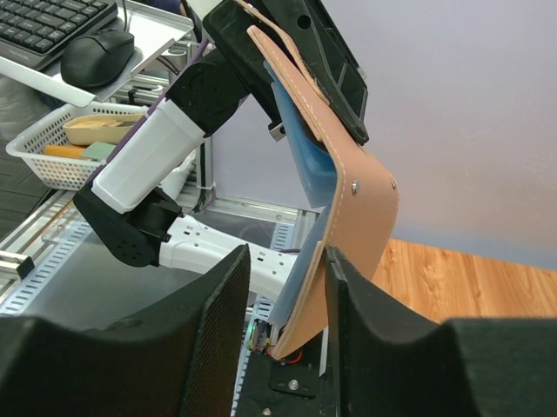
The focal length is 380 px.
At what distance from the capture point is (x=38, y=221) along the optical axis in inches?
29.03

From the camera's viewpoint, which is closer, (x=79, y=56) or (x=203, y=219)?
(x=79, y=56)

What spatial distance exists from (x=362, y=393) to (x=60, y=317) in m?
0.641

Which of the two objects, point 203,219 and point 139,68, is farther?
point 203,219

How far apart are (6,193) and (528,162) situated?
7.560ft

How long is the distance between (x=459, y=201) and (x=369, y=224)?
2.175ft

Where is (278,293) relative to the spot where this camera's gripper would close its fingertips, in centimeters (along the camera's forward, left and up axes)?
(35.3, 0.4, -9.5)

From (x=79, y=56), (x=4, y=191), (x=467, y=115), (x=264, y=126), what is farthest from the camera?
(x=4, y=191)

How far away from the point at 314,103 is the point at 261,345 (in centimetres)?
48.9

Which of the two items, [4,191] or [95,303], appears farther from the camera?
[4,191]

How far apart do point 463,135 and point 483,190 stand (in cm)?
13.5

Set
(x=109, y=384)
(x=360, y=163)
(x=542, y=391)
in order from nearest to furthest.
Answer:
(x=542, y=391) → (x=109, y=384) → (x=360, y=163)

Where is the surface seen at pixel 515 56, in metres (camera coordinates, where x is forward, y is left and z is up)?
(0.572, -0.382, 0.245)

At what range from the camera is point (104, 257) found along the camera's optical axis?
2.248 feet

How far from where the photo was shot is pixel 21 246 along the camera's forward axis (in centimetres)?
68.4

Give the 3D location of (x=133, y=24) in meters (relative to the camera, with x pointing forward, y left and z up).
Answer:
(0.507, 0.192, 0.245)

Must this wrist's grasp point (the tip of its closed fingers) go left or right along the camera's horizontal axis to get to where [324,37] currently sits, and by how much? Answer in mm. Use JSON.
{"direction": "right", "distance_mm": 25}

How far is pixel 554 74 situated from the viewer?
57.5cm

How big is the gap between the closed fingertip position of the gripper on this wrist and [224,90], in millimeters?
229

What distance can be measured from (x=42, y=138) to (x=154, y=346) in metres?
0.912

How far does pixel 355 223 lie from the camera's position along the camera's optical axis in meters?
0.159

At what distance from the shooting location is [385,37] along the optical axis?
59.5cm

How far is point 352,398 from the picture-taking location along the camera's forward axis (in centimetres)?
7.3

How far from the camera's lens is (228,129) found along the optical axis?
0.752 meters

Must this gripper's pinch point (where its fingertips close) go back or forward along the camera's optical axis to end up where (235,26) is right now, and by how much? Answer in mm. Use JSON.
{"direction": "forward", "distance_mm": 75}

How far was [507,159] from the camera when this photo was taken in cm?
67.5

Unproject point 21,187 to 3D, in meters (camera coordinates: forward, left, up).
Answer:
(2.064, 1.360, 0.113)
